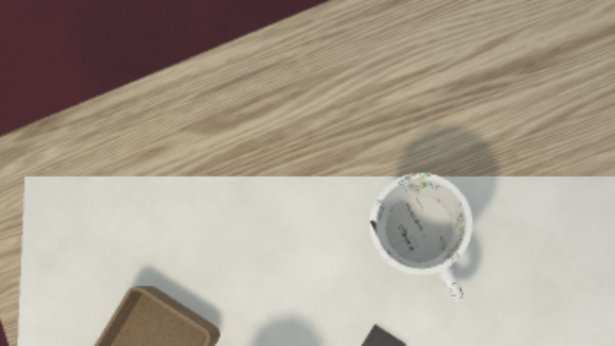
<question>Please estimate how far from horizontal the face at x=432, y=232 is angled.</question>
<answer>0°</answer>
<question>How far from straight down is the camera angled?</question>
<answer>12°</answer>
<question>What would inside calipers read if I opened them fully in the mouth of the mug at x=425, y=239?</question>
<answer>6.9 centimeters</answer>
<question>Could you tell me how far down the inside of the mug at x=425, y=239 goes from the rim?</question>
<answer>6.6 centimeters</answer>
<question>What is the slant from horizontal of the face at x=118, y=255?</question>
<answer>0°</answer>
